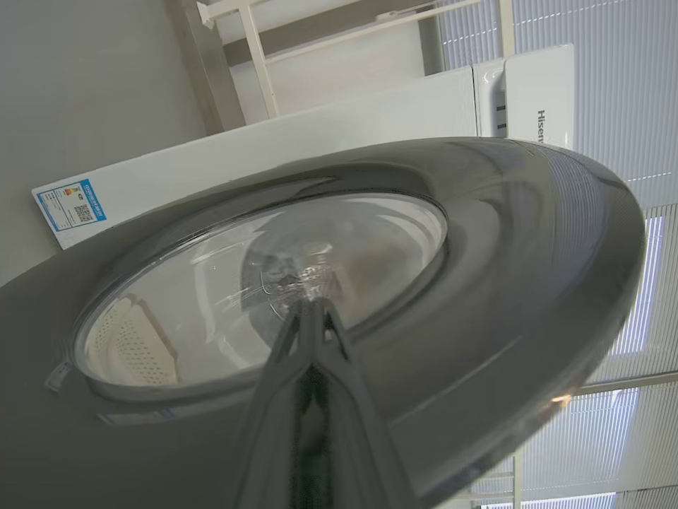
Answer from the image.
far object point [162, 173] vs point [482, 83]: point [162, 173]
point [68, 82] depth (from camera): 23.5in
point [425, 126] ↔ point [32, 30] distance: 27.2in
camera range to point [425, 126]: 16.2in
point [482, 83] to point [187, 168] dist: 15.3in
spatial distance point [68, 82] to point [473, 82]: 27.7in
